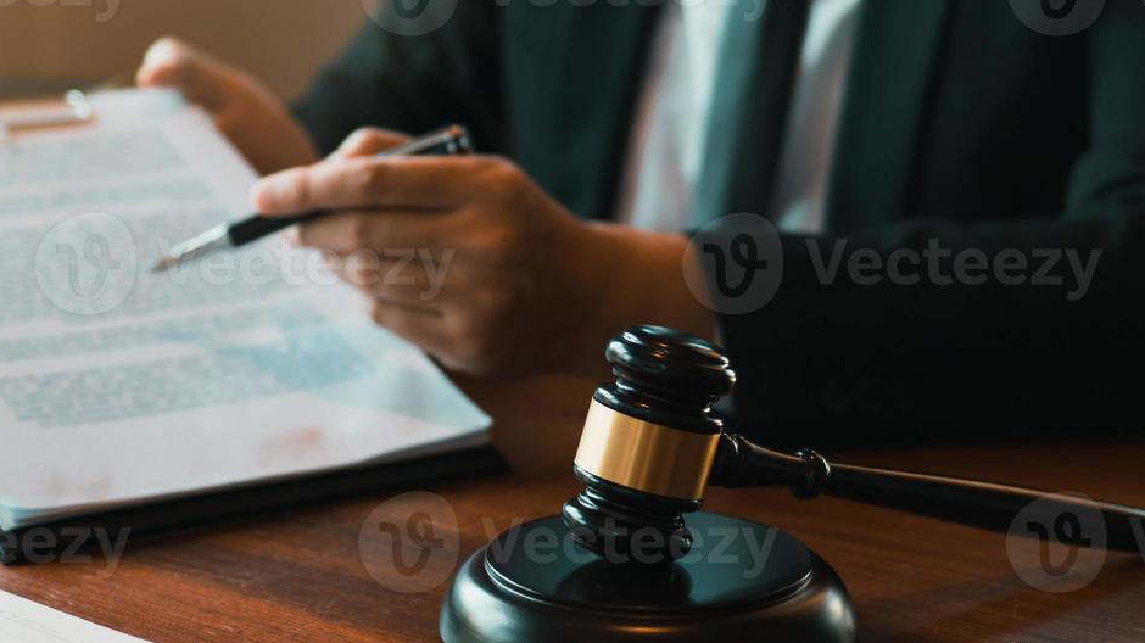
(1) Which is farther from the spot the photo was taken from, the pen located at (275, 224) or the sound block located at (653, 616)?
Solution: the pen
